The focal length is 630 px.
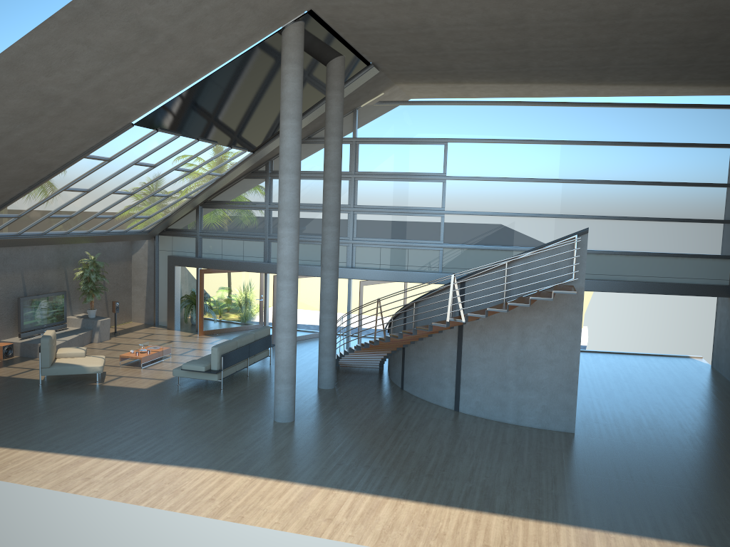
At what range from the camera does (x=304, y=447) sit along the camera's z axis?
10.1 metres

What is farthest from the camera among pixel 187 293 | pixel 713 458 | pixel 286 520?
pixel 187 293

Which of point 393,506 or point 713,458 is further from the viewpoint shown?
point 713,458

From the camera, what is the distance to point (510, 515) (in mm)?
8019

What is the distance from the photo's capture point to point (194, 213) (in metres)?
19.0

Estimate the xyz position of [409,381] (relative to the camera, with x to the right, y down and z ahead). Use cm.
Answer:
(94, 228, 1334)

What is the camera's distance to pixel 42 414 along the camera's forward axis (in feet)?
36.9

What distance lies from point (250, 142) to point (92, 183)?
385cm

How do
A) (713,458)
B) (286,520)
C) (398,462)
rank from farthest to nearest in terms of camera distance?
(713,458) → (398,462) → (286,520)

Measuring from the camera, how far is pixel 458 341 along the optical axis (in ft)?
39.7

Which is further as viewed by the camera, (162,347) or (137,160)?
(162,347)

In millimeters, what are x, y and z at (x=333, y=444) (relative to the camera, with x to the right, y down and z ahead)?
(-503, 2780, 10251)

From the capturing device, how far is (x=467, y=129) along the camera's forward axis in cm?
1633

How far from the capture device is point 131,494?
27.0ft

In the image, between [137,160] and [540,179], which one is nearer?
[137,160]

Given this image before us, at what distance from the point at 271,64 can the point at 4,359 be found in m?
9.66

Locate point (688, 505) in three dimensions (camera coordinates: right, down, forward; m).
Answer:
(4.34, 3.11, 8.48)

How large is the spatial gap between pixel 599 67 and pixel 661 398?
7.33 meters

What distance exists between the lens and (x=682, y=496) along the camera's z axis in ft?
28.7

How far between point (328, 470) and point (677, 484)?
5060mm

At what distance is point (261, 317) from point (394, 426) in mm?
9753

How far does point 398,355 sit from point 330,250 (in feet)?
9.17

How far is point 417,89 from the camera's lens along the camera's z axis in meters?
17.0
